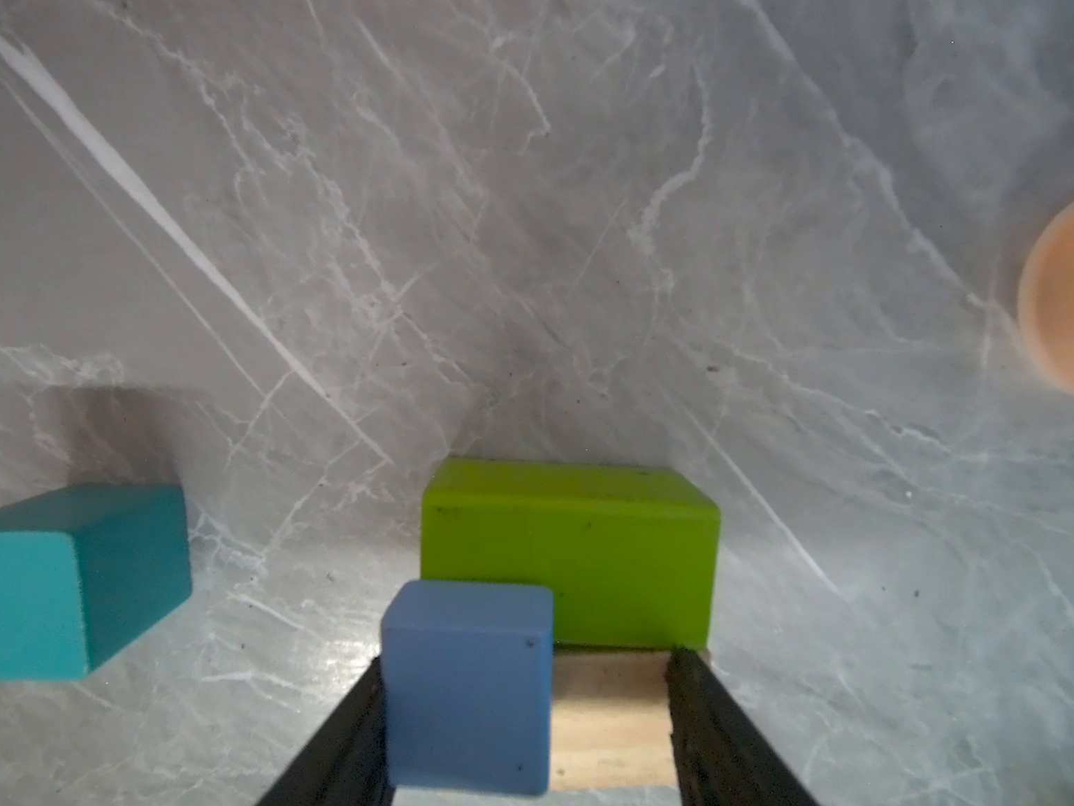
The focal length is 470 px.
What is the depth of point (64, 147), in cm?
11.1
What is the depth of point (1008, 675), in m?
0.134
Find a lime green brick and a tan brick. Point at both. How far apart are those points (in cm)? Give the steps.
Lime green brick: at (571, 553), depth ≈ 9.4 cm
Tan brick: at (606, 715), depth ≈ 9.8 cm
Gap across the image ≈ 3.4 cm
Depth gap = 9.8 − 9.4 = 0.4 cm
Distance = √(gap across the image² + depth gap²) = √(3.4² + 0.4²) = 3.4 cm
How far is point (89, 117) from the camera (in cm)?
11.1
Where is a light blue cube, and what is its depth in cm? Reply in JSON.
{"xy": [465, 686], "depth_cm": 7.9}
